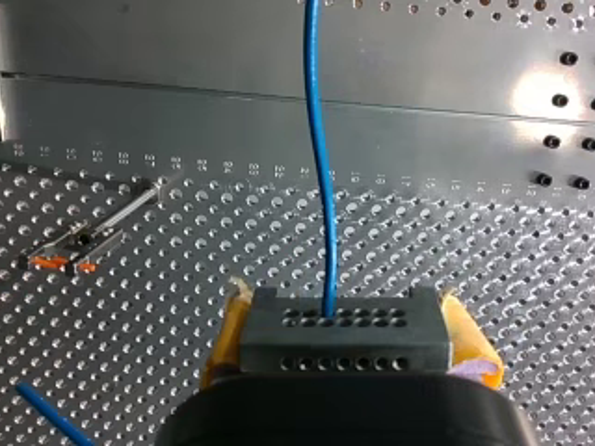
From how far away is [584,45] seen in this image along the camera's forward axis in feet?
1.314

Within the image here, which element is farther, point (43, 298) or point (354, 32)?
point (43, 298)

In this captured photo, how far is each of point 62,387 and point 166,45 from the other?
0.309 metres

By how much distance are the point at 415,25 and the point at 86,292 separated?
338 millimetres

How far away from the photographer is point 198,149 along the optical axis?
1.443 ft

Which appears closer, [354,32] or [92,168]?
[354,32]

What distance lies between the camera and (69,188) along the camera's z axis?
1.492 ft

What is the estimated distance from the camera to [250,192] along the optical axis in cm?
44.7

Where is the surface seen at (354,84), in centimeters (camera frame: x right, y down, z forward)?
(4.2, -10.3, 41.8)

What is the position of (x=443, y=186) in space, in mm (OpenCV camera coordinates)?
(115, -29, 437)

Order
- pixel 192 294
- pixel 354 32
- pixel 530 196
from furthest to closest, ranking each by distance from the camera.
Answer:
1. pixel 192 294
2. pixel 530 196
3. pixel 354 32

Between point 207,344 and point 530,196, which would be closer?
point 530,196

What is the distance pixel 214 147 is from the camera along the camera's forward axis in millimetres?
439

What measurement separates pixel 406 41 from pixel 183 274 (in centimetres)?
25.4

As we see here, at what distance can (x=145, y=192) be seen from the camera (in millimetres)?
435

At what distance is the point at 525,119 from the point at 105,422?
0.444 metres

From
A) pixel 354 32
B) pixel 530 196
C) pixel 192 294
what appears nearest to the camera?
pixel 354 32

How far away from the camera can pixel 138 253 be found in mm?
468

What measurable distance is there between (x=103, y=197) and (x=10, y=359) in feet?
0.578

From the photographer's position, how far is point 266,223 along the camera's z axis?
45.4 cm

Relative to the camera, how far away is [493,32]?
0.402m

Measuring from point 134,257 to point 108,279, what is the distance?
0.100 ft

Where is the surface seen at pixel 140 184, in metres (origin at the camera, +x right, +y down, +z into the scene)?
(-0.123, -0.030, 0.450)
